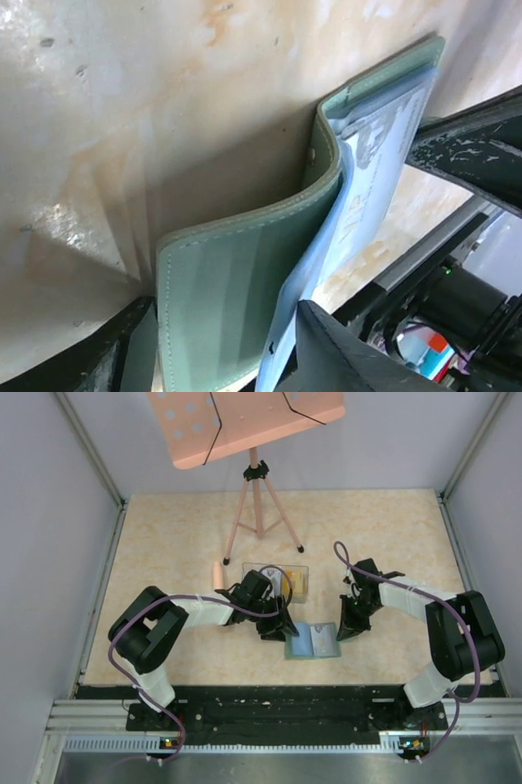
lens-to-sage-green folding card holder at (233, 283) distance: 6 in.
